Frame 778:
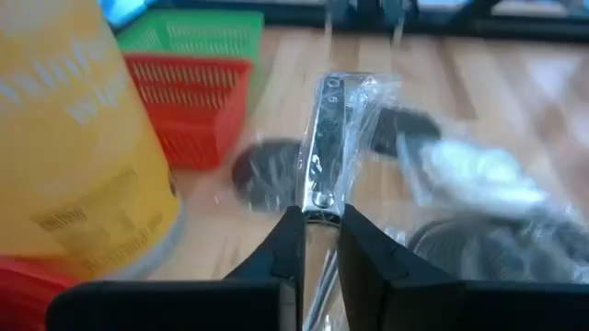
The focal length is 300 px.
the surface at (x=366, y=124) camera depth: 5 in
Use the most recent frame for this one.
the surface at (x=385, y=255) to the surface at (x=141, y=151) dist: 6 in
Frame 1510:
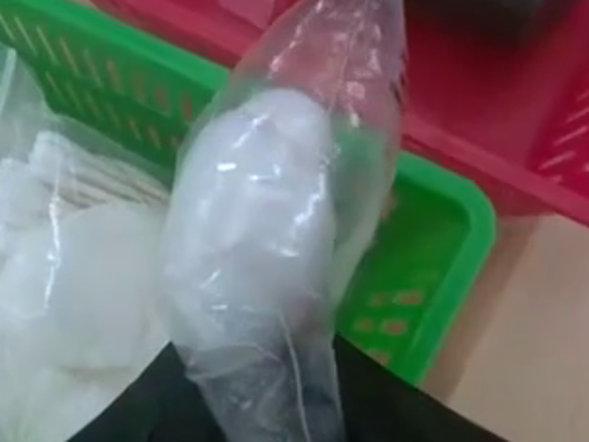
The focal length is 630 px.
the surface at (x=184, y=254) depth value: 3 in
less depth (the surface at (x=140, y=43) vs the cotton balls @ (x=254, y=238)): The cotton balls @ (x=254, y=238)
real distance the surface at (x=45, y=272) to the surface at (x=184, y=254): 2 in
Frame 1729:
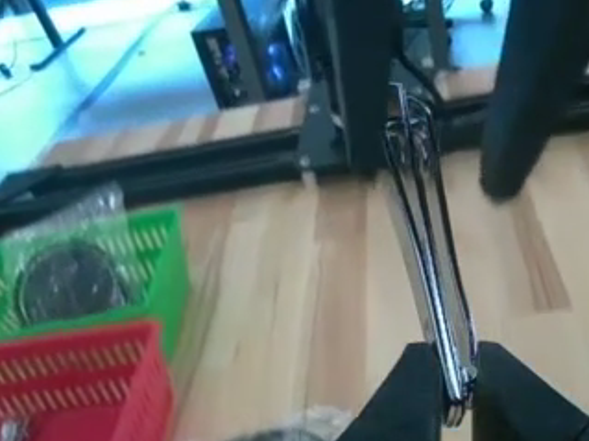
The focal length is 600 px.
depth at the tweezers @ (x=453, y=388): 3 in
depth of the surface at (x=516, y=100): 4 in
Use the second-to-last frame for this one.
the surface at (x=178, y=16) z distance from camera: 5 in
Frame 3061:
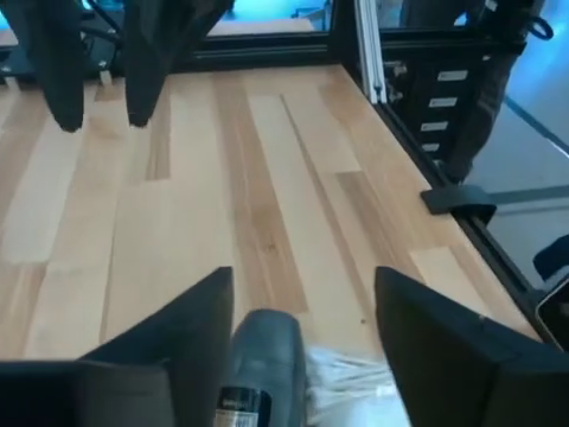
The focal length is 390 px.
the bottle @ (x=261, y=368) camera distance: 7 in
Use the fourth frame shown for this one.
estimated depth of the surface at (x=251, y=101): 18 in
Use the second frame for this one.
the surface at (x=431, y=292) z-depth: 5 in
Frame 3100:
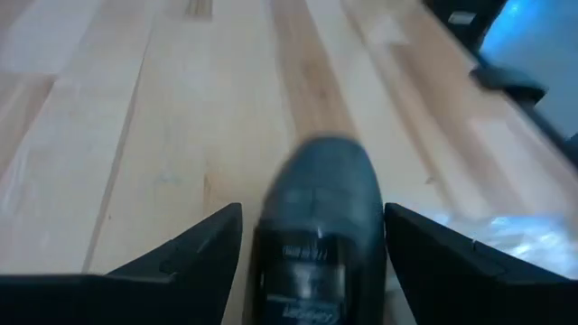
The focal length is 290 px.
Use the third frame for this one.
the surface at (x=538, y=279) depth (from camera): 14 in
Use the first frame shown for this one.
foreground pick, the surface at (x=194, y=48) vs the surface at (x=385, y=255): The surface at (x=385, y=255)
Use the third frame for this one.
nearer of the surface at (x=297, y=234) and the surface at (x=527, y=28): The surface at (x=527, y=28)
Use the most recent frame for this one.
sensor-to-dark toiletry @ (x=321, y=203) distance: 4 in
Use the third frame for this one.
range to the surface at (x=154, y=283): 16 in
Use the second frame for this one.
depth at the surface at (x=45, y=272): 5 in
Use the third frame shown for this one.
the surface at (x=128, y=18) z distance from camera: 175 in
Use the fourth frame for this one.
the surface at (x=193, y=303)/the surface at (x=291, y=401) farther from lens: The surface at (x=291, y=401)
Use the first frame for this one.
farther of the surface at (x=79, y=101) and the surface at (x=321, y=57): The surface at (x=321, y=57)
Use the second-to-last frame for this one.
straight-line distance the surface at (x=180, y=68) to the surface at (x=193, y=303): 19 in
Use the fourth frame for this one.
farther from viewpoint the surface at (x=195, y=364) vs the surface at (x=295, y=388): The surface at (x=295, y=388)
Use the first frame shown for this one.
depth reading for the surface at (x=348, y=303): 3 in
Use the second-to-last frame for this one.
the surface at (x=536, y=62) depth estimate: 96 in
